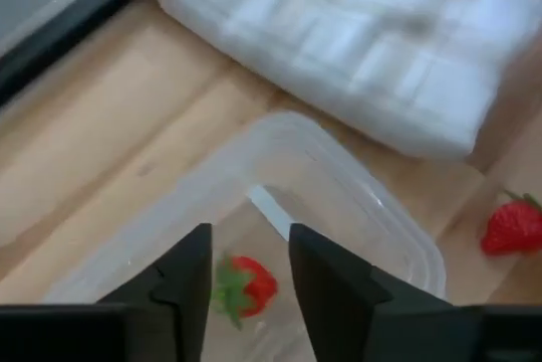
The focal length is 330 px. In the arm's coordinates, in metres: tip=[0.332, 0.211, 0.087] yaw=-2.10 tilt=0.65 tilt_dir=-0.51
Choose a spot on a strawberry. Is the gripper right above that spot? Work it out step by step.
Strawberry: at (245, 287)
Spot straight below the gripper: (247, 258)
Error right in the image: about -0.002 m
Error up in the image: about -0.016 m
Image right, in the arm's axes = (cos(yaw), sin(yaw)) = (cos(-2.10), sin(-2.10)) = (-0.505, -0.863)
Image up, in the arm's axes = (-sin(yaw), cos(yaw)) = (0.863, -0.505)
Move = error right * image right + error up * image up = -0.002 * (-0.505, -0.863) + (-0.016) * (0.863, -0.505) = (-0.013, 0.010) m
New position = tip + move = (0.332, 0.211) + (-0.013, 0.010) = (0.319, 0.221) m
Length of the move = sqrt((-0.013)^2 + 0.010^2) = 0.016 m
Lined up (within 0.02 m)? 0.016 < 0.02, so yes
